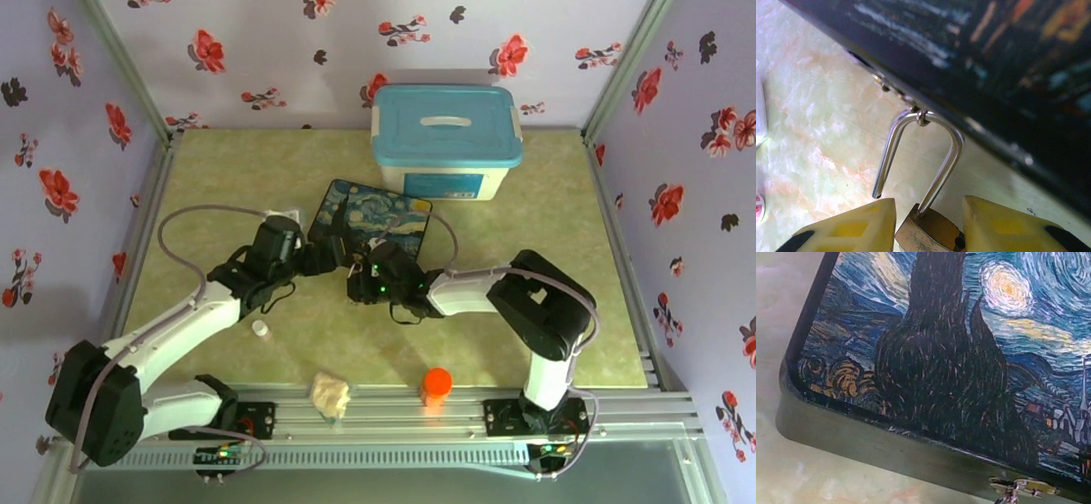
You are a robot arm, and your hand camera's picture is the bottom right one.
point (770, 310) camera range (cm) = 23
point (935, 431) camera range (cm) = 15
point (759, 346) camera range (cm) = 22
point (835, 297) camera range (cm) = 16
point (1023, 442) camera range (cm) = 17
